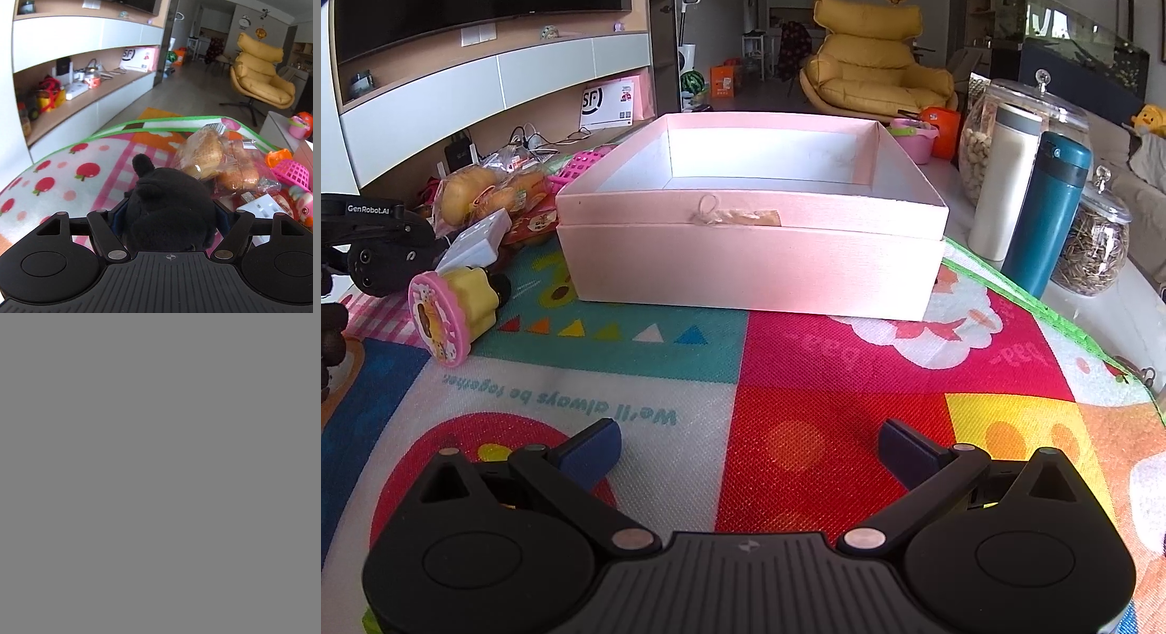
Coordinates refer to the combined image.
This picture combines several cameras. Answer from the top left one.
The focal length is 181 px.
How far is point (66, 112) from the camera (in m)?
0.820
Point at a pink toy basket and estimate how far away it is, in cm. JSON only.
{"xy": [292, 174], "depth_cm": 20.9}
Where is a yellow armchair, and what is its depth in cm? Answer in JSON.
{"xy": [259, 69], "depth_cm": 184.4}
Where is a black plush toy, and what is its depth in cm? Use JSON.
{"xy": [167, 207], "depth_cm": 10.6}
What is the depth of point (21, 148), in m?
0.538
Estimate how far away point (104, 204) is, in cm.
17.1
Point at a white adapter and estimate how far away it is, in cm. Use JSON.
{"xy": [259, 207], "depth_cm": 17.4}
